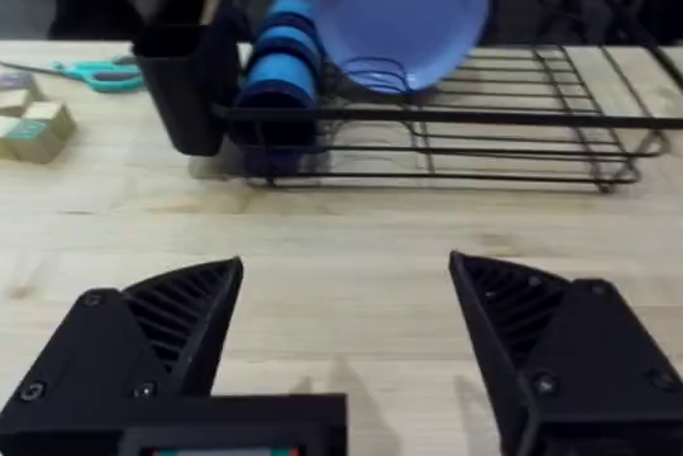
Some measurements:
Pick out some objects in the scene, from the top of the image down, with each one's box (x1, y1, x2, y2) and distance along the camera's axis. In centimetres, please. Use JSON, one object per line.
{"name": "blue plate", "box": [312, 0, 489, 94], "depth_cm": 50.0}
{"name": "black utensil holder", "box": [133, 20, 240, 156], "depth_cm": 34.8}
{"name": "blue cup", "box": [230, 52, 317, 175], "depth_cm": 38.7}
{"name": "wooden block", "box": [23, 101, 76, 142], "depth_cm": 47.0}
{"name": "wooden block", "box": [6, 119, 65, 163], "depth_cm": 43.9}

